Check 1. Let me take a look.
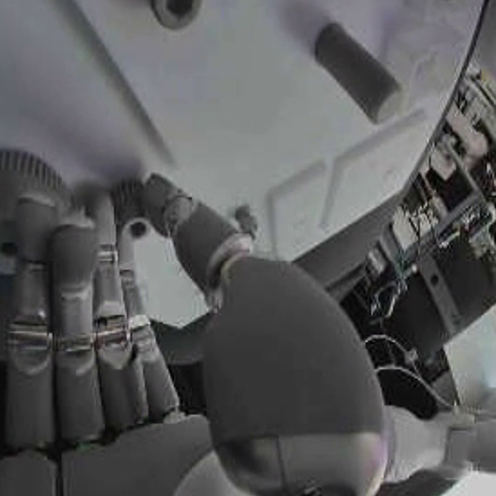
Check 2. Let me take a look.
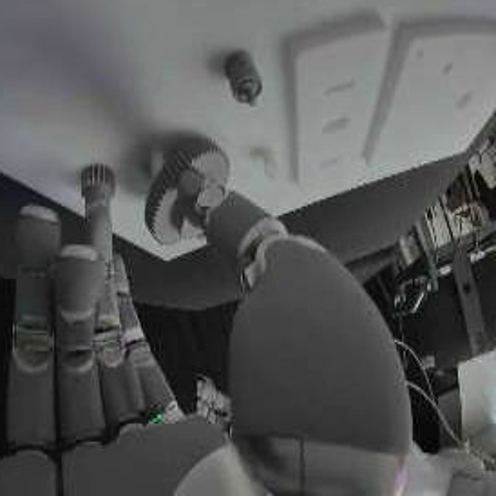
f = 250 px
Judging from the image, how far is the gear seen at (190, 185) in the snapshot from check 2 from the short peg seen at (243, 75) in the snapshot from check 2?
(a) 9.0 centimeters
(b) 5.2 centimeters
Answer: b
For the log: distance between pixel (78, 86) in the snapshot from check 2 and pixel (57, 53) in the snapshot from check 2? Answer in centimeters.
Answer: 1.7 centimeters
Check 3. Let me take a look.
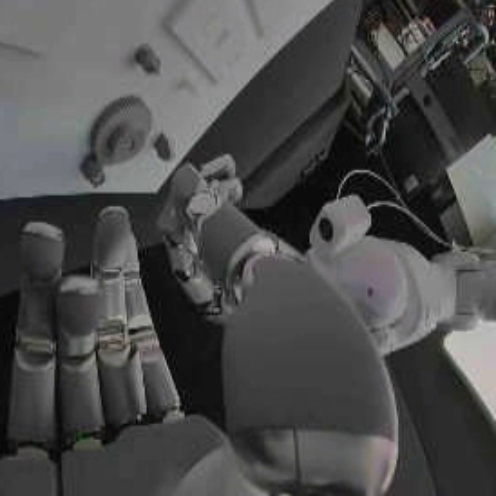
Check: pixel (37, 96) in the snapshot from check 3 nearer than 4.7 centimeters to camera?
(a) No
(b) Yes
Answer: a
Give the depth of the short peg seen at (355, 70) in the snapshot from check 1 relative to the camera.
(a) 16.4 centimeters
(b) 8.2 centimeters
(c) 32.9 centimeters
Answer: b
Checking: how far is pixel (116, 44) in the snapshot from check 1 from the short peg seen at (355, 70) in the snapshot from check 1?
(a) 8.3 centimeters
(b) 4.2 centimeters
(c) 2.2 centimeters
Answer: a
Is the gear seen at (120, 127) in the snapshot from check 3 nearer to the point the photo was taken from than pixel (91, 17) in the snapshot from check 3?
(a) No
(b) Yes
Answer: a
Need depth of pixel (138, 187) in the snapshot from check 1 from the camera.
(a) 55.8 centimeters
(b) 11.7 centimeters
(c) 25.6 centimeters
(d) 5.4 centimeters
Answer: b
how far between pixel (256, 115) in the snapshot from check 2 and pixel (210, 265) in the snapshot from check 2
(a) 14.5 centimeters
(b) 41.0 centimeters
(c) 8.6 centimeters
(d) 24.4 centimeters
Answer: d
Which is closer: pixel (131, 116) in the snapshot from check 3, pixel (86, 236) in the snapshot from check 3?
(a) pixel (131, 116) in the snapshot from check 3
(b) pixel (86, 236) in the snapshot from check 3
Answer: a
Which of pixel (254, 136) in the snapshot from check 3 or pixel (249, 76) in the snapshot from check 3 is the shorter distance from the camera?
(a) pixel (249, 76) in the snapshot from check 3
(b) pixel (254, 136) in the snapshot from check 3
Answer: a
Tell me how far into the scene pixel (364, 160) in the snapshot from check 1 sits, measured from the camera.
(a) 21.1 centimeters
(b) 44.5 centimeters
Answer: a
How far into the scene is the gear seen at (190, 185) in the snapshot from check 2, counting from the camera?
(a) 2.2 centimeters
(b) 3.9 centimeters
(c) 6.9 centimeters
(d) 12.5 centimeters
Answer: d
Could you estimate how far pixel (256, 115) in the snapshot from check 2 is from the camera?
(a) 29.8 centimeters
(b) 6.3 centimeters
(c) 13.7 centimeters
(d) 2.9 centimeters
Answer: c
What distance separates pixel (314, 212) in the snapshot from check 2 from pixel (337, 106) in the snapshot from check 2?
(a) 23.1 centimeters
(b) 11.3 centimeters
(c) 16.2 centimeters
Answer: c
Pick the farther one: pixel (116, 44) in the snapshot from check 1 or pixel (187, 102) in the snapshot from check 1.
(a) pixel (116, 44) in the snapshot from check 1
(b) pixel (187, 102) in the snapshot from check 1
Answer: b
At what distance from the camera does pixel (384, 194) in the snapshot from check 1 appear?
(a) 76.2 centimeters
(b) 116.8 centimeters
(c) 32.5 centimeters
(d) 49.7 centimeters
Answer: c
